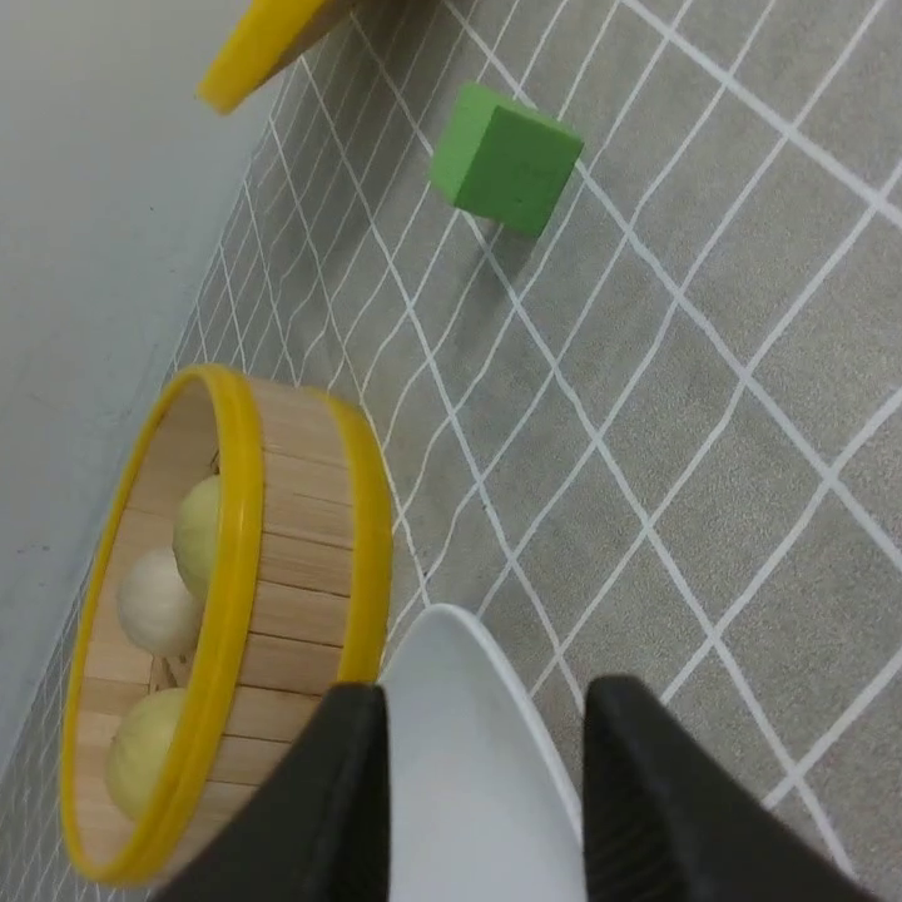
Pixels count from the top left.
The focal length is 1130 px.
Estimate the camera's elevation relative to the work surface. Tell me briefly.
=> The camera is at 18.4 cm.
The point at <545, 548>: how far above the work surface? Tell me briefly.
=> Its height is 0.0 cm.
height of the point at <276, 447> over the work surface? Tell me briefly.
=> It's 4.7 cm up.
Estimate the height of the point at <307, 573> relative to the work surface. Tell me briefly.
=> Its height is 3.3 cm.
